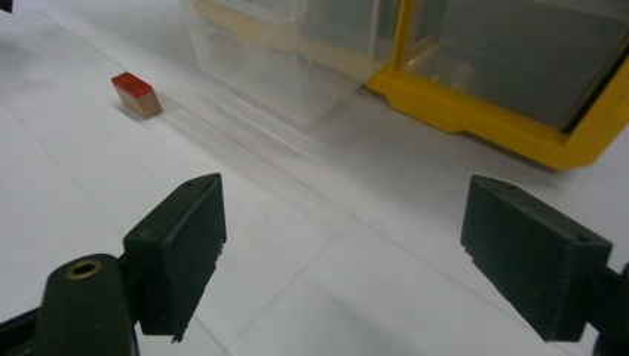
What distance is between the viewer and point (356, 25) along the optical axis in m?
0.189

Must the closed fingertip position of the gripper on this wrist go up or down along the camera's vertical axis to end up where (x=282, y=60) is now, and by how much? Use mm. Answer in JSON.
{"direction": "up", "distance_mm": 71}

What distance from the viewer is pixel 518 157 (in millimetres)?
219

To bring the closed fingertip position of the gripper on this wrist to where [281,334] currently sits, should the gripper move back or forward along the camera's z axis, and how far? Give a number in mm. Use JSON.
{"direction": "forward", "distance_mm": 32}

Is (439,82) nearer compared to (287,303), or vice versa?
(287,303)

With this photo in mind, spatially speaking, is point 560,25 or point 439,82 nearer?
point 560,25

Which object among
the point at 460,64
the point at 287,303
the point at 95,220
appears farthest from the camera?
the point at 460,64

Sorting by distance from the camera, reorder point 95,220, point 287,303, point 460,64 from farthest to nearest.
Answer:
point 460,64 > point 95,220 > point 287,303

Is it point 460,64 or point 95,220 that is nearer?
point 95,220

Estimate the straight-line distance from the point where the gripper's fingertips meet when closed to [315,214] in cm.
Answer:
7.8

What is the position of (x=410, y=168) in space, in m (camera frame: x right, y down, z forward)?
(0.064, -0.006, 0.213)

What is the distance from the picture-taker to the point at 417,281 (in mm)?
161

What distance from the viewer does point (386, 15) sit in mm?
206

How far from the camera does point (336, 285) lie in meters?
0.160

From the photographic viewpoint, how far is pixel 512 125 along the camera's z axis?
0.660 feet

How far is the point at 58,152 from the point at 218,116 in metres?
0.113

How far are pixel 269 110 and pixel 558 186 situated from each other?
0.206 metres

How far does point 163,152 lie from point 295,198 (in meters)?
0.103

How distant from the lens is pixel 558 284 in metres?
0.067

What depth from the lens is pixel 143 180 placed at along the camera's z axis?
8.17 inches

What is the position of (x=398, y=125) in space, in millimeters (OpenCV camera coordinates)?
(63, -39, 243)

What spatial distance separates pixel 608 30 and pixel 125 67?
356 mm

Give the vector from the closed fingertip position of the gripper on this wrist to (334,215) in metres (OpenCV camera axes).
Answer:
(0.003, 0.016, 0.075)

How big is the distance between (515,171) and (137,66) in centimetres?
33.2

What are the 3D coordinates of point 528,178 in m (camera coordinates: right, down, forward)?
(0.139, 0.001, 0.207)

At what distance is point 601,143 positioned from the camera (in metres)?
0.173

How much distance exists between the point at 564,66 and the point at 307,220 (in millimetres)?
165
